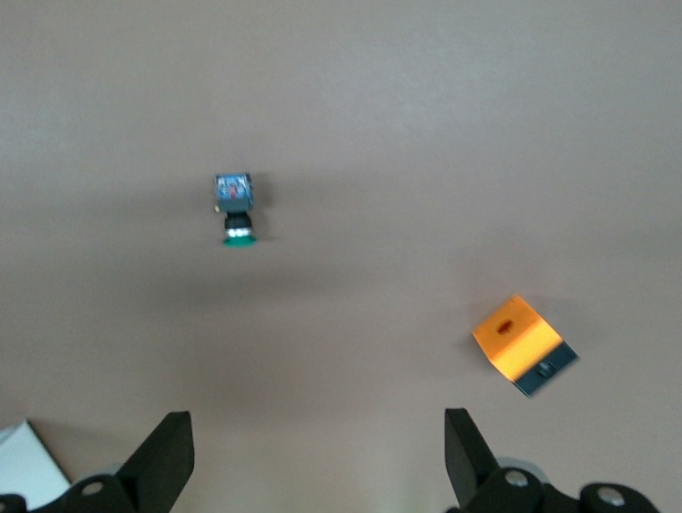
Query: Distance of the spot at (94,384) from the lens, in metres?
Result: 0.548 m
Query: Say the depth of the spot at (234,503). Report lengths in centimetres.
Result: 60.0 cm
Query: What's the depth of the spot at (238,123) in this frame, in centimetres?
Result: 46.0 cm
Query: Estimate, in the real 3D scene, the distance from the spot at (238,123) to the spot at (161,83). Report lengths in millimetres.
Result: 88 mm
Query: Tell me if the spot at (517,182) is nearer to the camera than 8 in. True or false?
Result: False
